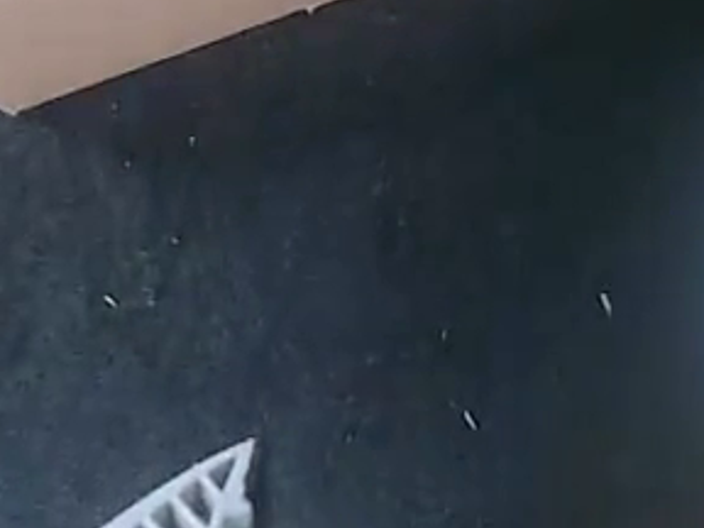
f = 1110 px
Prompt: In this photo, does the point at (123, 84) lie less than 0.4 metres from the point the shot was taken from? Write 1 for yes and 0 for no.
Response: 1

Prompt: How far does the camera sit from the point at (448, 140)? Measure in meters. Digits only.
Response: 0.189

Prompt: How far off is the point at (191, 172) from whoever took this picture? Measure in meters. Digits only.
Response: 0.189

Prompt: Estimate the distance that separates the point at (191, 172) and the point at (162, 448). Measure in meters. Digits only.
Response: 0.047

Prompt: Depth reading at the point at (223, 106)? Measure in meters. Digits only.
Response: 0.191

